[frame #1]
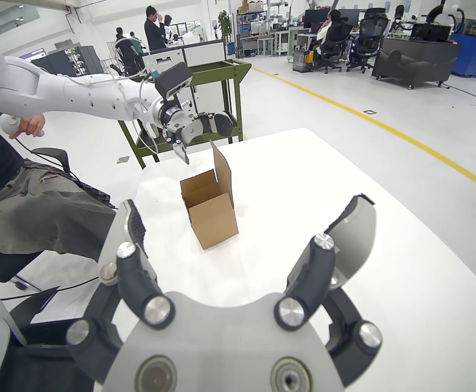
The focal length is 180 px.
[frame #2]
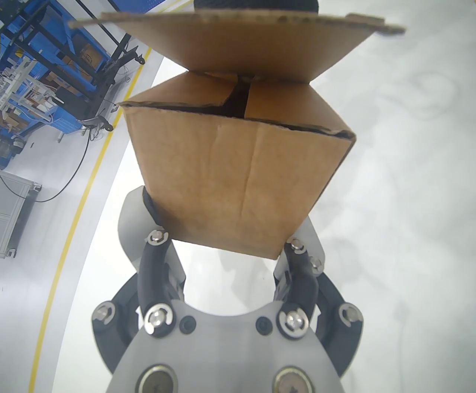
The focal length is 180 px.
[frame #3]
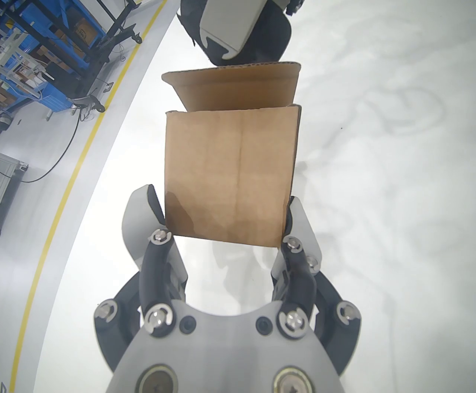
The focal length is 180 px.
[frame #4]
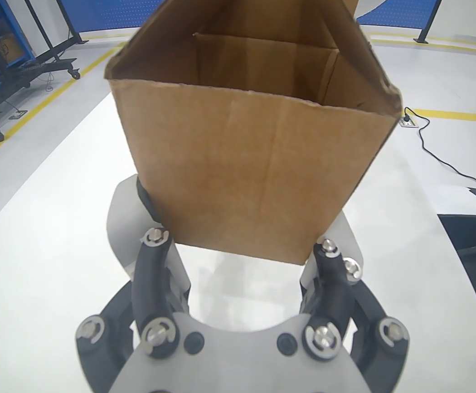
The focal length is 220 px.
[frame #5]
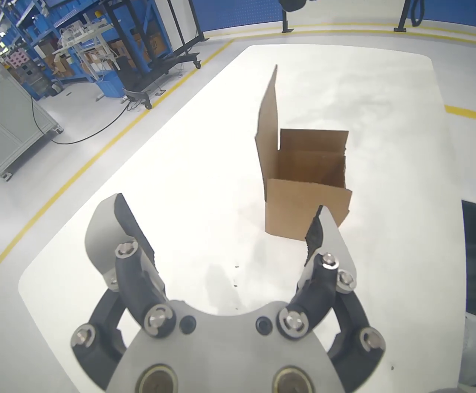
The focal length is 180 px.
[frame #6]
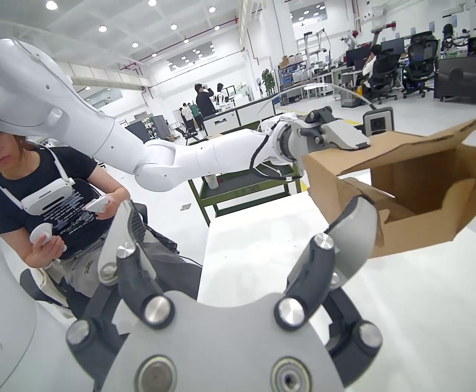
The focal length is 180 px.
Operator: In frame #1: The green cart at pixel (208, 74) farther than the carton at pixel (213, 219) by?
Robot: 1.8 feet.
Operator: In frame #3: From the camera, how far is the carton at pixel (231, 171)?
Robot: 0.4 feet.
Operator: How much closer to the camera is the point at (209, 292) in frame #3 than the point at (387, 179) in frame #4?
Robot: 0.4 feet.
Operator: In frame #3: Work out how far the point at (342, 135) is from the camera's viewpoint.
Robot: 0.6 feet.
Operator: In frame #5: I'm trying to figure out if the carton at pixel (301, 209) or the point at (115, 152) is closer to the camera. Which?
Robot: The carton at pixel (301, 209).
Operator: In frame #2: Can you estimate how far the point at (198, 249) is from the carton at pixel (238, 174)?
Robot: 0.6 feet.
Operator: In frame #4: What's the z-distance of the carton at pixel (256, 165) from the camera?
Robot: 0.2 feet.
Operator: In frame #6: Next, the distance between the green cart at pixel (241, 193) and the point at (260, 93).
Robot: 18.1 feet.
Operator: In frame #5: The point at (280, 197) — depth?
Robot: 0.6 feet.
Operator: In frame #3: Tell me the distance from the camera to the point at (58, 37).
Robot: 5.7 feet.
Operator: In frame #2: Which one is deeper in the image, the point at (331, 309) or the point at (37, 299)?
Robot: The point at (37, 299).
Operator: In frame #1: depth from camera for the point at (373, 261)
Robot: 0.9 feet.
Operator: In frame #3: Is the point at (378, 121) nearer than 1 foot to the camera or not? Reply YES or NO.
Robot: YES.
